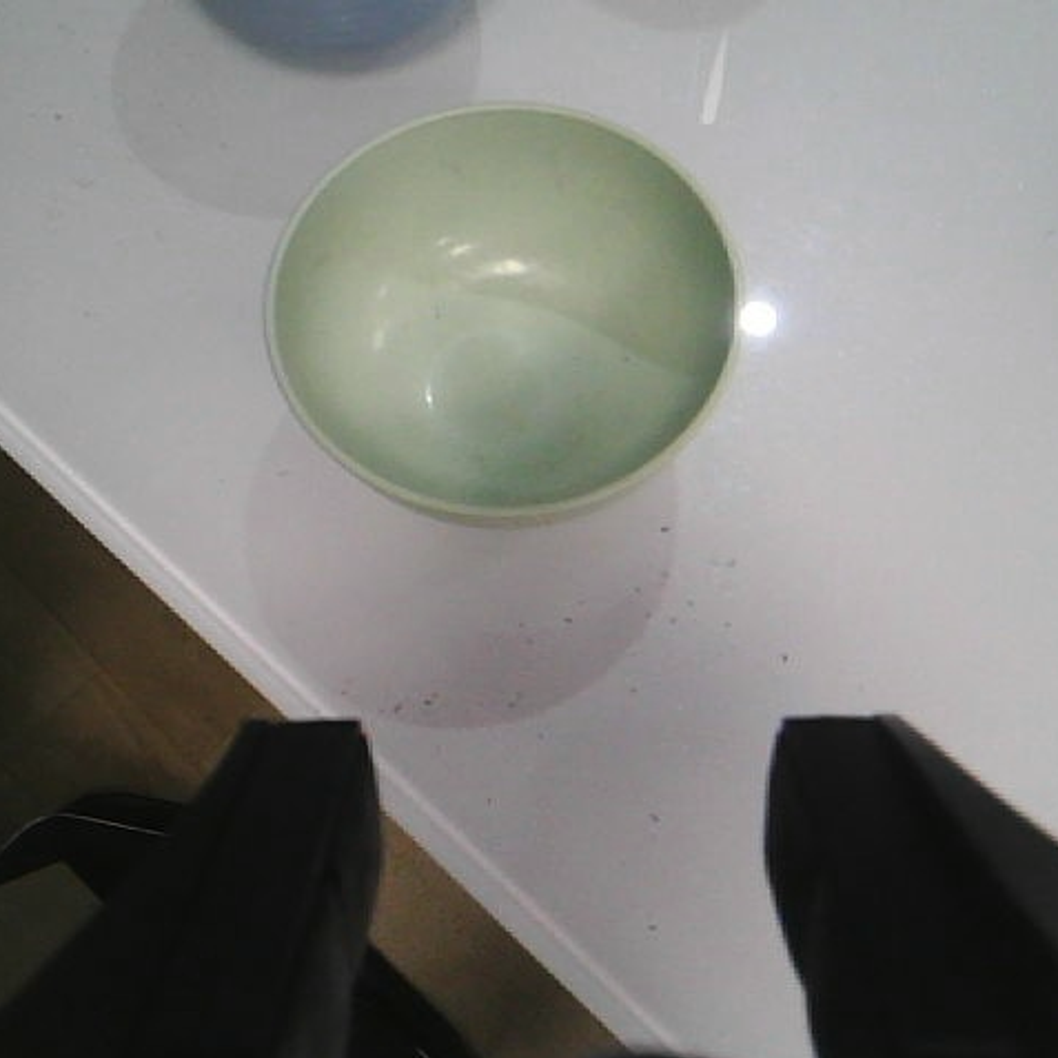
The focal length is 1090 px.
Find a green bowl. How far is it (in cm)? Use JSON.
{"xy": [502, 289], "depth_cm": 35.7}
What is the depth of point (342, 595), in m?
0.341
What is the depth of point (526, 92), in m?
0.415
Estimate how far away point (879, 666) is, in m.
0.333
